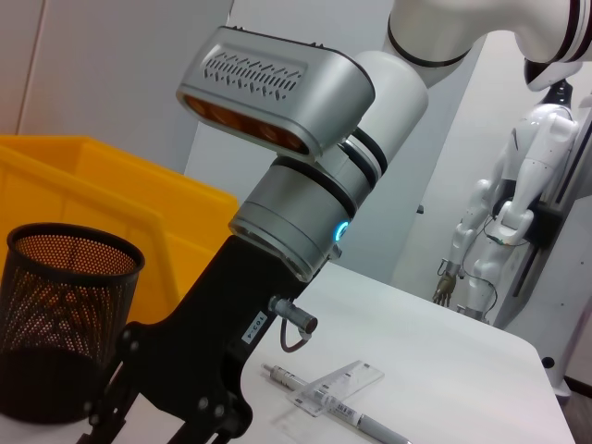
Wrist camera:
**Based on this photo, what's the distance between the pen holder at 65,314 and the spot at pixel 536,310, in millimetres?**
Somewhere around 1991 millimetres.

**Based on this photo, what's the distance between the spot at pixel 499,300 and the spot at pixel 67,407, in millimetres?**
Somewhere around 1923 millimetres.

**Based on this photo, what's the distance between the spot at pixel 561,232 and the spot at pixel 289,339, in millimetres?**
Somewhere around 1683 millimetres.

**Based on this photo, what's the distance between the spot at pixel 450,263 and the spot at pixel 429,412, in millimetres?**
Somewhere around 2016 millimetres.

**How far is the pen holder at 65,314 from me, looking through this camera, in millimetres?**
That's 334 millimetres.

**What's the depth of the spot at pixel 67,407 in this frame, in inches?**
I'd say 14.0 inches.

